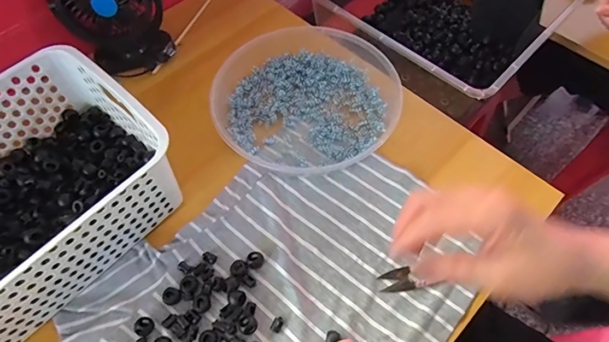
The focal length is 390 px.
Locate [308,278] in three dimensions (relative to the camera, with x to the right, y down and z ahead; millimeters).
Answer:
(4, 110, 402)

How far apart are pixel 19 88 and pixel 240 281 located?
0.31 meters

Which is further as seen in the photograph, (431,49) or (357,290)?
(431,49)

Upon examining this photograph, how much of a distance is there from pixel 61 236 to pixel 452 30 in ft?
1.96

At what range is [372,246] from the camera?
419 millimetres

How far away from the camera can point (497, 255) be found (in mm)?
257

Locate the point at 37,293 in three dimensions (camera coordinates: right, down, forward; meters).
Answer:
(-0.230, 0.106, 0.338)

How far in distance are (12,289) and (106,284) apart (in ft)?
0.33

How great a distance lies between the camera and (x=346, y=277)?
40.3cm

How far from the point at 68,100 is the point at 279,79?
0.26 m

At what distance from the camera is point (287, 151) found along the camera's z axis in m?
0.48

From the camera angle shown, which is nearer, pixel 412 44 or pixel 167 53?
pixel 167 53

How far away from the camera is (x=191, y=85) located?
560mm

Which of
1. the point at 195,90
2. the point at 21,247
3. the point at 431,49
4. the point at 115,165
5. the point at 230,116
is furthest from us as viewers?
the point at 431,49

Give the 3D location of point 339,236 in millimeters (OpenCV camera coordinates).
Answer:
(38, 71, 425)

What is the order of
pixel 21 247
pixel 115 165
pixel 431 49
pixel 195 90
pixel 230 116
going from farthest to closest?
pixel 431 49 > pixel 195 90 > pixel 230 116 > pixel 115 165 > pixel 21 247

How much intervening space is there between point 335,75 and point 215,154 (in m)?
0.19

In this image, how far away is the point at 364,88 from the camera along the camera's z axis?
51.6 centimetres

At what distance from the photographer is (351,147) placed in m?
0.47

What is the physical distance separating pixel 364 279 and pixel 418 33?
1.403 feet

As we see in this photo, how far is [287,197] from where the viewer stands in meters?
0.45

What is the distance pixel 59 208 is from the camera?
0.40 metres

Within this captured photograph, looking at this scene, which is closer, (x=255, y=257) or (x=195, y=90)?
(x=255, y=257)
